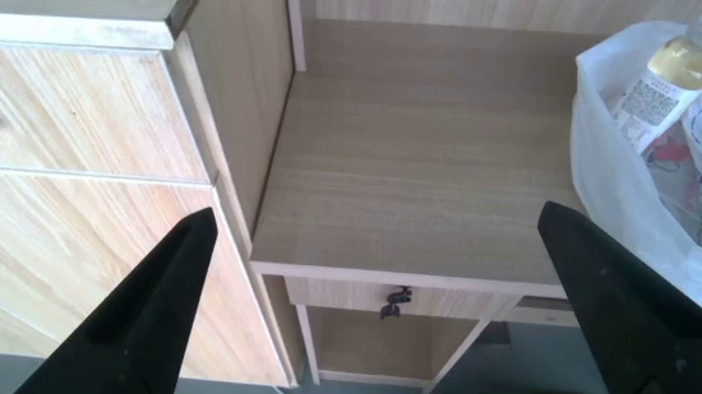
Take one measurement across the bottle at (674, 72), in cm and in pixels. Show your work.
Real size ≈ 6.0 cm
Edges: (654, 54), (699, 94)
Size in the image = √((699 - 654)² + (94 - 54)²) = 60 px
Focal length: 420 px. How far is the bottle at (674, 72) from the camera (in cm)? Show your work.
Distance from the camera = focal length · real size / size in the image = 420 · 6.0 / 60 = 42.0 cm
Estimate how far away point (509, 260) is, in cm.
44.4
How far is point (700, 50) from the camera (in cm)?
40.1
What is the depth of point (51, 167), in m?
0.354
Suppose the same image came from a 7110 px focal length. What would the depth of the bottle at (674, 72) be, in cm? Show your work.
Distance from the camera = focal length · real size / size in the image = 7110 · 6.0 / 60 = 711.0 cm
